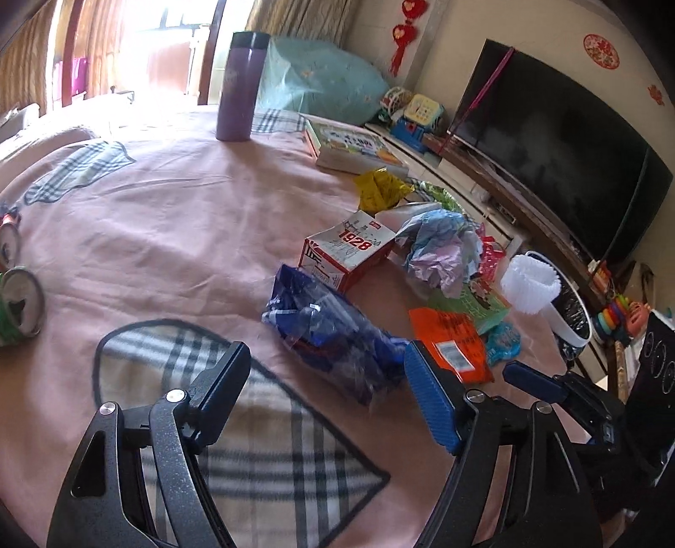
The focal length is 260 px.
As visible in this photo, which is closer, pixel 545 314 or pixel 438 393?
pixel 438 393

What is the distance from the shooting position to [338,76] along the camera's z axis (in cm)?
134.9

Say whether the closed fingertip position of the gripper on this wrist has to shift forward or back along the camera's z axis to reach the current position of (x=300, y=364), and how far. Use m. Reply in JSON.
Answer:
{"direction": "forward", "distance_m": 0.031}

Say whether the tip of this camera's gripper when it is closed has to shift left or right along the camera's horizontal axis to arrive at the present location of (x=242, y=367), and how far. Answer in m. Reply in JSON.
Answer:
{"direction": "left", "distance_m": 0.035}

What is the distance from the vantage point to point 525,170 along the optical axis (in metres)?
0.948

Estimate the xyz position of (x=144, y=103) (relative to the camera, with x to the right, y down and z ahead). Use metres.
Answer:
(-2.159, -2.080, 2.031)

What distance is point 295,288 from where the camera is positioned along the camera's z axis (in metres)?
0.152

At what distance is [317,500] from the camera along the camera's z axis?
10.5 cm

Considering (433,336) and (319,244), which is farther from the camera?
(319,244)

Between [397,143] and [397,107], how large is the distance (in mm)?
327

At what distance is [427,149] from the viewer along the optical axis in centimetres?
128.1

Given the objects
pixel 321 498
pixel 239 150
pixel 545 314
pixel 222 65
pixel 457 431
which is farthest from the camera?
pixel 222 65

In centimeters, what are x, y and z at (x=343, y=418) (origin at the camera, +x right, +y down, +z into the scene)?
(1.1, 8.6, 14.1)

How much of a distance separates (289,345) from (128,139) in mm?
457

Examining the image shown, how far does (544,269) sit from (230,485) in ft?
1.245

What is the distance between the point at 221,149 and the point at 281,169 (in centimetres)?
10.6

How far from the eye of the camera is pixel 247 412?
0.129m

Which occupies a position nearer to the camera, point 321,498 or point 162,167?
point 321,498

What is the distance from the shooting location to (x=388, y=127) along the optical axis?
4.922 feet

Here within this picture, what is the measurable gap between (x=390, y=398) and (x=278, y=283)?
108 millimetres

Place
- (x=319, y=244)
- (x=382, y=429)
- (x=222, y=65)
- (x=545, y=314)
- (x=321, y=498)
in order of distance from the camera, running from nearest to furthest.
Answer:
1. (x=321, y=498)
2. (x=382, y=429)
3. (x=319, y=244)
4. (x=545, y=314)
5. (x=222, y=65)

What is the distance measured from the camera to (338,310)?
141 millimetres

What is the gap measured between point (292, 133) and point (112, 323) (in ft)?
1.489

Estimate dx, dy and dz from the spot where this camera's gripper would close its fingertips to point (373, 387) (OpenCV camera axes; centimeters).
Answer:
(2.6, 2.4, -0.3)

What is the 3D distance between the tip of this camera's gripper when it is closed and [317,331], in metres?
0.009

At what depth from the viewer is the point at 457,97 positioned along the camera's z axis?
4.004 feet

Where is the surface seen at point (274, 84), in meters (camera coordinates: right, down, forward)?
(-0.337, -1.306, 1.386)
